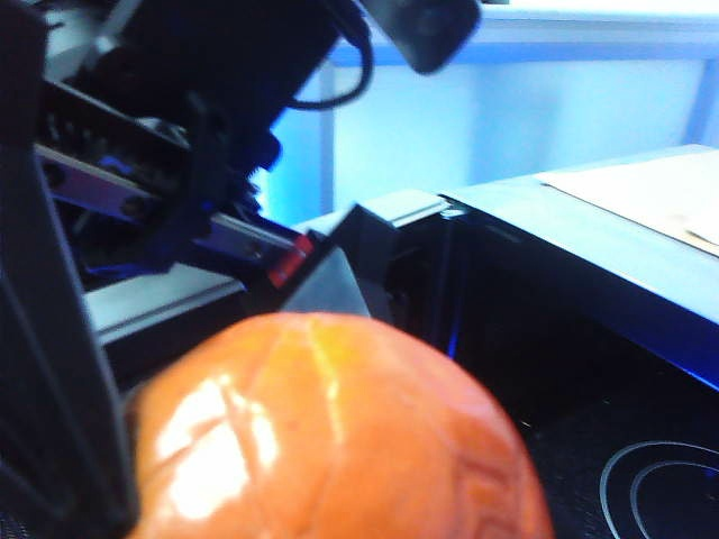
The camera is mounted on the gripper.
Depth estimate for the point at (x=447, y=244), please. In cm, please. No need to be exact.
30 cm

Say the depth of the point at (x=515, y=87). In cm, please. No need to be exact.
53 cm

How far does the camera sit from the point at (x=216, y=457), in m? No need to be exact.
0.06 m

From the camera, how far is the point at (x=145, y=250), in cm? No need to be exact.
13 cm

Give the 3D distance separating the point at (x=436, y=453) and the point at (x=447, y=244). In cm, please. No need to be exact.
24 cm

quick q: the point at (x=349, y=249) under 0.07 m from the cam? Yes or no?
no

